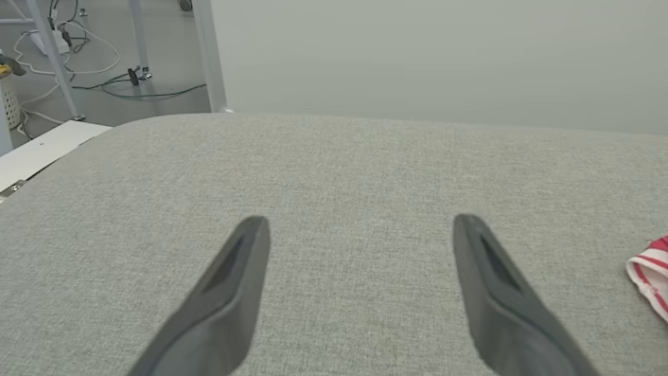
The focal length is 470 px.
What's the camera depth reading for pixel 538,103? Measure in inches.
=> 25
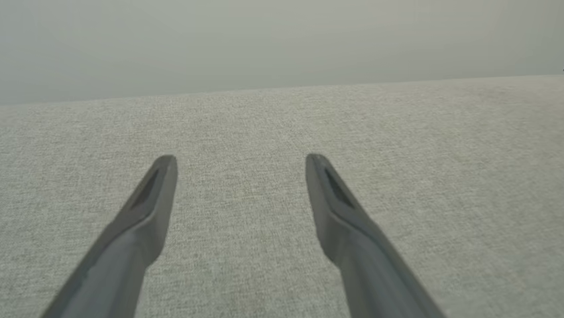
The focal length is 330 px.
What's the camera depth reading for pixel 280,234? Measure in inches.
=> 7
